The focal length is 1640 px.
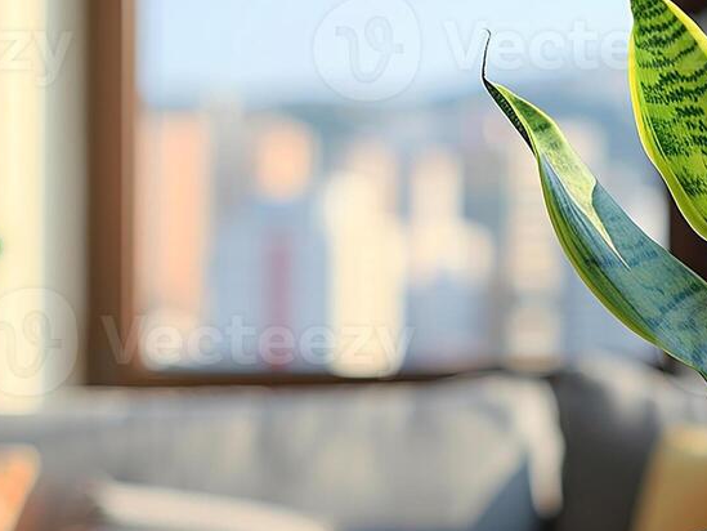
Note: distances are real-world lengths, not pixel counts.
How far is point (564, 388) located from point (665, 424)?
175mm

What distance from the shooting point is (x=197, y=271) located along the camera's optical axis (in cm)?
351

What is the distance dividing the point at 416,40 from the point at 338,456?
4.15 feet

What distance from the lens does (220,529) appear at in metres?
2.20

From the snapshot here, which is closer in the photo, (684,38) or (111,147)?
(684,38)

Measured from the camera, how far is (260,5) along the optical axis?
350 cm

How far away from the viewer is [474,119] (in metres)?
3.39

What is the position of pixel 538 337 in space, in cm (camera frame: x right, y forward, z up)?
(38, 333, -15)

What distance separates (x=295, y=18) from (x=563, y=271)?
0.77 metres

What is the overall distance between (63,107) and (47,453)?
1286 mm

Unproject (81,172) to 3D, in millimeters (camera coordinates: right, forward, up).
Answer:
(-582, 3584, 198)

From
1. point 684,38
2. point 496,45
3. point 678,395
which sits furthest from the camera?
point 496,45

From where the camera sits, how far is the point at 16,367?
3448 millimetres

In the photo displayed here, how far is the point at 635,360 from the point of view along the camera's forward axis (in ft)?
9.31

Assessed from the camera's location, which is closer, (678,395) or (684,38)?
(684,38)

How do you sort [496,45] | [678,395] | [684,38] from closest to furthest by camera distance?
[684,38]
[678,395]
[496,45]

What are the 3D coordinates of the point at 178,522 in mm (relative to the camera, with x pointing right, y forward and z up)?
(-235, 2197, -345)

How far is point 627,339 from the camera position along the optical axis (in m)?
3.31

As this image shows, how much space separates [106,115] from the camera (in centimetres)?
356

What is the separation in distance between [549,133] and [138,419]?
5.55 feet

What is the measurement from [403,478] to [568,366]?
12.3 inches

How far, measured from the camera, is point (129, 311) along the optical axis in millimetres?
3492

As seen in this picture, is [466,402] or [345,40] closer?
[466,402]
